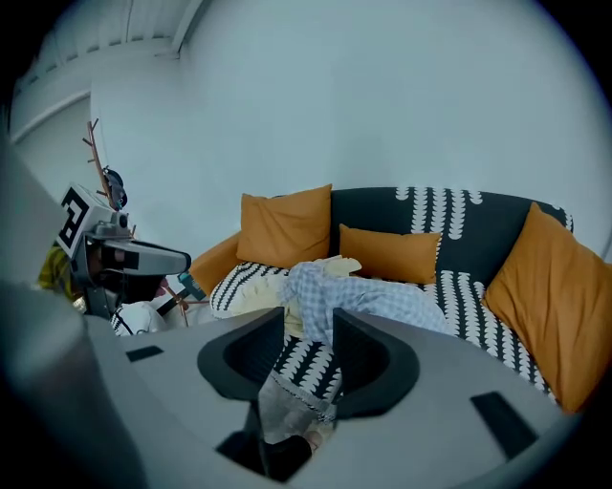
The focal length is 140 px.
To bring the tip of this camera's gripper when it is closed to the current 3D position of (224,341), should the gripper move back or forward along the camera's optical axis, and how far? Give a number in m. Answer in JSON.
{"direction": "back", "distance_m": 0.062}

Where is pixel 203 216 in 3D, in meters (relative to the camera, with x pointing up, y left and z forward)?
(0.254, 1.057, 1.279)

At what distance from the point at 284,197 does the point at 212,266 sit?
52.8 centimetres

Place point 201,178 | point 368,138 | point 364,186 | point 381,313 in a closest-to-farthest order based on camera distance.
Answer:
point 381,313 → point 368,138 → point 364,186 → point 201,178

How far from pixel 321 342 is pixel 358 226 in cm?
43.7

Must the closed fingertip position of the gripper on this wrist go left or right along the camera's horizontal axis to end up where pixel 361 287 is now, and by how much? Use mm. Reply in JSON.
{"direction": "right", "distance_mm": 138}

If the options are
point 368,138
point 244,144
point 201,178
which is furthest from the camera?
point 201,178

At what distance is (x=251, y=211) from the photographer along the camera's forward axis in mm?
711

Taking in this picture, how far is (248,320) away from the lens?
6.9 centimetres

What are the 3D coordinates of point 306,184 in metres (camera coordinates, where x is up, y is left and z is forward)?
(0.302, 0.004, 0.743)

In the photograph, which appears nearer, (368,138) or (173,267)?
(173,267)

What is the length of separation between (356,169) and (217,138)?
117.1 cm

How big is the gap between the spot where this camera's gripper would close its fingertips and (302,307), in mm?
269

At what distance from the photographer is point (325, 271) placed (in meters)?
0.375

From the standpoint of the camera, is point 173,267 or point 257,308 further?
point 257,308

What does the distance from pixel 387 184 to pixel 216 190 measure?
1543 mm

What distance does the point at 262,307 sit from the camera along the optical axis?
0.444m

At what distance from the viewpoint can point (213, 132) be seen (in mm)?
932

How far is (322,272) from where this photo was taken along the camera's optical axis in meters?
0.371

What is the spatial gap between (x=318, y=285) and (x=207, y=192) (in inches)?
59.86

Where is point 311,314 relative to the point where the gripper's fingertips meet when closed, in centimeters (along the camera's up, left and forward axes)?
(-12.9, -1.7, 22.8)

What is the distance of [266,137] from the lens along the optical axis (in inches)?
28.10

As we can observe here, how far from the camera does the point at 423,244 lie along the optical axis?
397 mm

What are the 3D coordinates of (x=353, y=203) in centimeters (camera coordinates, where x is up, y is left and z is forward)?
(15.4, -19.0, 57.2)

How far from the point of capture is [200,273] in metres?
0.647

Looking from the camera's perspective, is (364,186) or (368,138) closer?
(368,138)

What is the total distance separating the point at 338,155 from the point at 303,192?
0.227 meters
